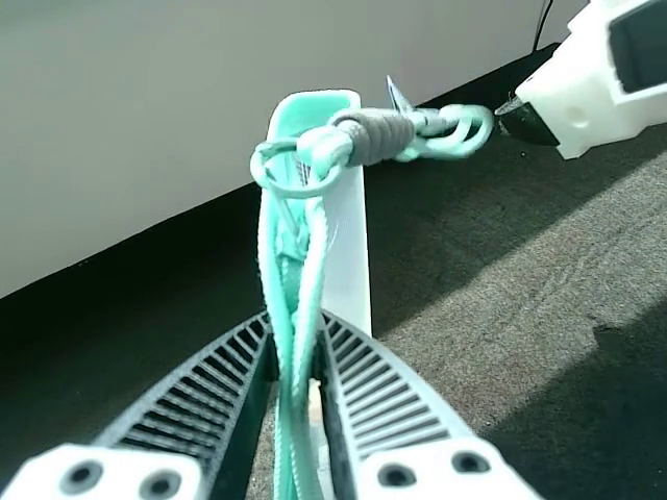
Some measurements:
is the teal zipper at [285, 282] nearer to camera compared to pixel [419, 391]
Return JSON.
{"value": false}
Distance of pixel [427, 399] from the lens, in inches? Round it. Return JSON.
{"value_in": 4}
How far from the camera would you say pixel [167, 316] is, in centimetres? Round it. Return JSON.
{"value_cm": 41}
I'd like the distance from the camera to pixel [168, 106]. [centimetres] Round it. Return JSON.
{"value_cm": 43}
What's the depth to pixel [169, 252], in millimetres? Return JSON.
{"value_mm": 474}
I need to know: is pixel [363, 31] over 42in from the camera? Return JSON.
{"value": false}
